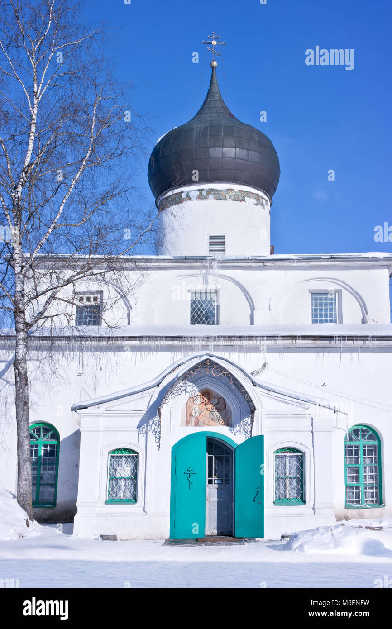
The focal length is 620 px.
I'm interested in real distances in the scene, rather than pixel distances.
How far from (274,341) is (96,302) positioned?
4654 millimetres

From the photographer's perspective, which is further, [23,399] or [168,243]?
[168,243]

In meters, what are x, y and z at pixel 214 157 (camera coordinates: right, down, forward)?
(0.52, -4.35, 17.03)

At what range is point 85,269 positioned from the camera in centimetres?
1247

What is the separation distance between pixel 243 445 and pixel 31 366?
17.1 feet

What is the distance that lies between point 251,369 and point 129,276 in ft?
13.7

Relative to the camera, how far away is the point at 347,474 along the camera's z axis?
12930 millimetres

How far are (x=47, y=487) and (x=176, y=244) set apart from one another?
748 cm

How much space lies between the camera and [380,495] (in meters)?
12.8

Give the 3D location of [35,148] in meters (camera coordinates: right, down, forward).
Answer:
(-3.18, -3.30, 12.22)

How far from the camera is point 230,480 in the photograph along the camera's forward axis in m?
12.3

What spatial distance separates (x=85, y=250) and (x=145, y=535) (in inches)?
219

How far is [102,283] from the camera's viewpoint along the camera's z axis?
1529 cm

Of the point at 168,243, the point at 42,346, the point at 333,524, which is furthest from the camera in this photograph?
the point at 168,243

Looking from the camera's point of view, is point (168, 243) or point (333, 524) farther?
point (168, 243)

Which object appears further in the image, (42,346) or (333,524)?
(42,346)

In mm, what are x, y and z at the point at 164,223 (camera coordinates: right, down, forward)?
(-916, -2604, 17672)

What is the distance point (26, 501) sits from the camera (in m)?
11.7

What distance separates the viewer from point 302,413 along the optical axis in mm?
12031

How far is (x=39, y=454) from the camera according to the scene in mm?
13422

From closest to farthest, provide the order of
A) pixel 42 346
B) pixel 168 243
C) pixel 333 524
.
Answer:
pixel 333 524 < pixel 42 346 < pixel 168 243

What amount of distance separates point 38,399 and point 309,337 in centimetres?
614
